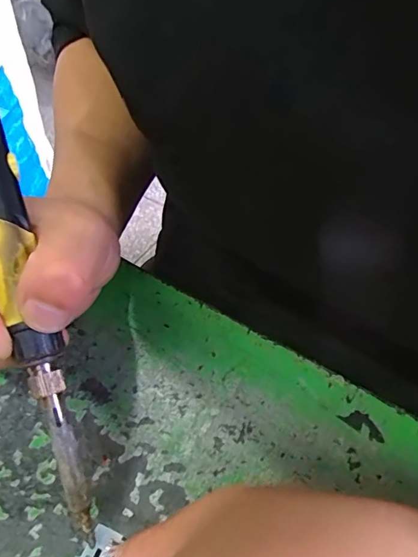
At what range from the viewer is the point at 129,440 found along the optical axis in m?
0.19

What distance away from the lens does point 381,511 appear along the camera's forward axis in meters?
0.10

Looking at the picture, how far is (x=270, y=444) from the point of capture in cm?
19.4

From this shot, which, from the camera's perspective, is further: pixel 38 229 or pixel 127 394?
pixel 127 394

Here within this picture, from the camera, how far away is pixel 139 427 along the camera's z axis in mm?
198

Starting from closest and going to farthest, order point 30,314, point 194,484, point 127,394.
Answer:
point 30,314, point 194,484, point 127,394

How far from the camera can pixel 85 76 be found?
29.0 cm

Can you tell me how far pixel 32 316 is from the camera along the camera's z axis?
149mm

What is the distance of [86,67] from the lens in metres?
0.29

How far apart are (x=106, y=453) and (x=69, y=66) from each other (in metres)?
0.24

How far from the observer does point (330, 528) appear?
0.10 m

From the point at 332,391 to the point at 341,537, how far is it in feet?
0.39

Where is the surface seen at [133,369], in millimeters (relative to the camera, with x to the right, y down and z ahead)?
(-36, 44, 217)

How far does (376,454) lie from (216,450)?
0.07m

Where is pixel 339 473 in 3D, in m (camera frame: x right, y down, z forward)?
(0.053, 0.080, 0.187)

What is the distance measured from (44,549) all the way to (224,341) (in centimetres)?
11.9

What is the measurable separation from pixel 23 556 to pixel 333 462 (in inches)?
5.02

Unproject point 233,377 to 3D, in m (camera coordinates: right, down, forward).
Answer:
(0.011, 0.047, 0.216)

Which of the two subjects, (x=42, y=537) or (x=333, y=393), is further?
(x=333, y=393)

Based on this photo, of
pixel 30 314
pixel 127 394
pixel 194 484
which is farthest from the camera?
pixel 127 394

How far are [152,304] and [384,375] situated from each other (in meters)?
0.16

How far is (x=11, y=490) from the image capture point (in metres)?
0.18

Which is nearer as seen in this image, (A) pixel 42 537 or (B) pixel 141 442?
(A) pixel 42 537
